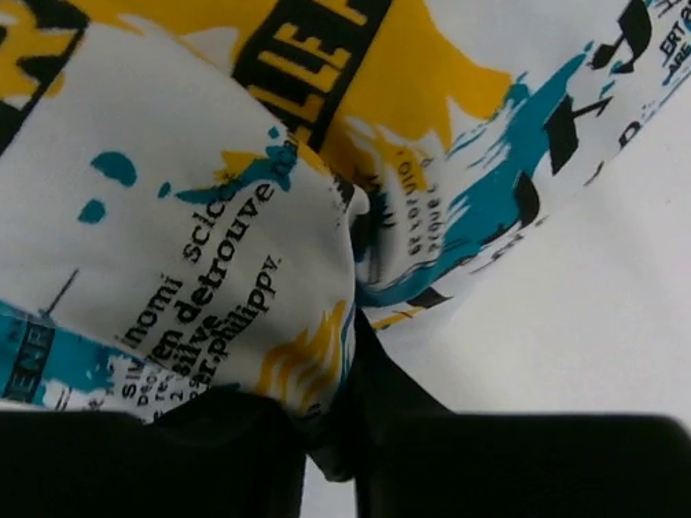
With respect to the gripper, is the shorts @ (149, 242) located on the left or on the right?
left

